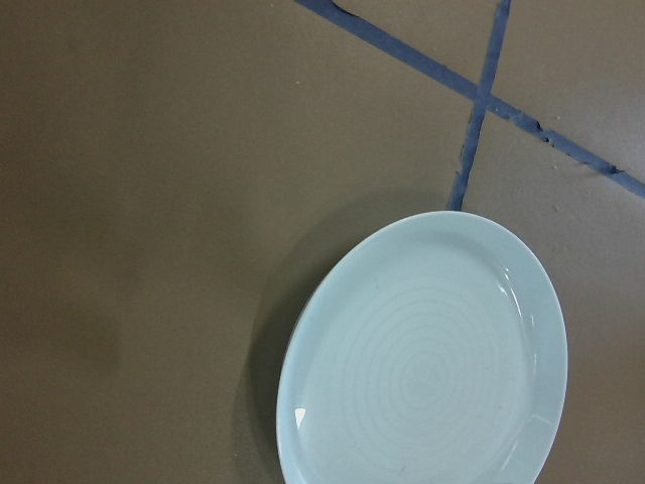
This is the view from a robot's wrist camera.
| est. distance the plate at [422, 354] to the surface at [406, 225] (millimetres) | 77 |
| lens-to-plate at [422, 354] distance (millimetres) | 261 |
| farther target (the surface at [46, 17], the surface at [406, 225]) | surface at [406, 225] |
